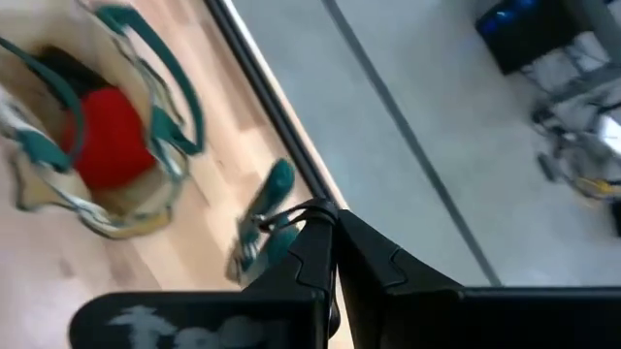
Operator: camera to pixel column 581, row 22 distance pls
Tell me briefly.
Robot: Pixel column 581, row 22 has a depth from the camera of 1.834m.
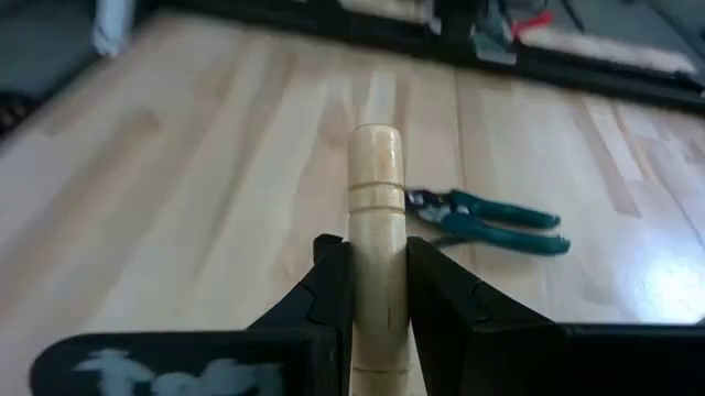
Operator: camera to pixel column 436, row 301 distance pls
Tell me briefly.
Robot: Pixel column 436, row 301 has a depth from the camera of 0.073m.
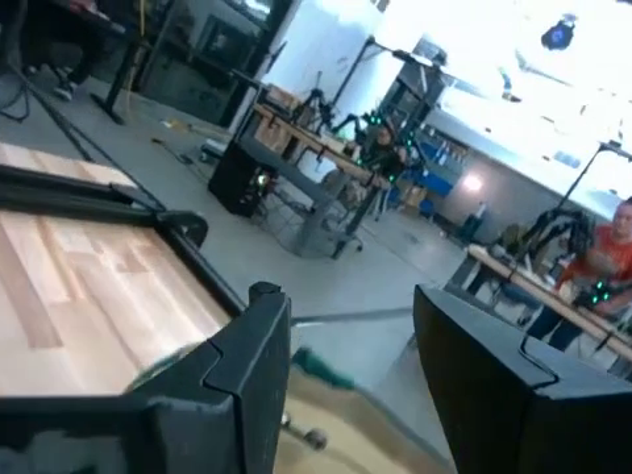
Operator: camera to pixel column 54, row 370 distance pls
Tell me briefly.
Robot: Pixel column 54, row 370 has a depth from the camera of 0.306m.
